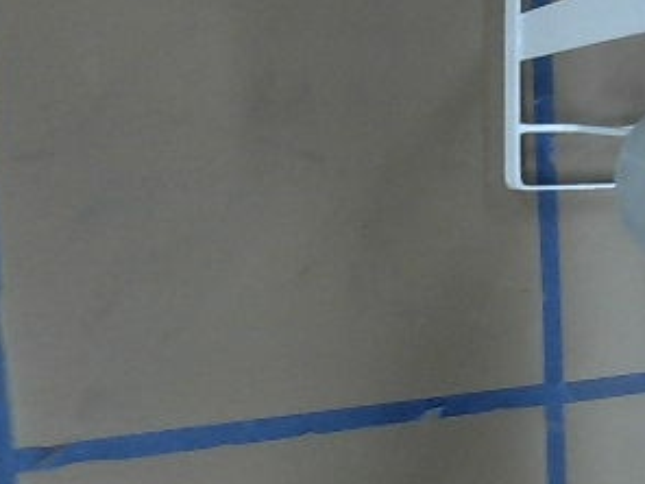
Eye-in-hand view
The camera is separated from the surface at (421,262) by 447 mm.
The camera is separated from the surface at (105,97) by 417 mm.
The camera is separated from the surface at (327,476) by 445 mm.
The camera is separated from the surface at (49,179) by 415 mm.
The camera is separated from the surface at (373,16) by 435 mm.
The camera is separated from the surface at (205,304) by 430 mm.
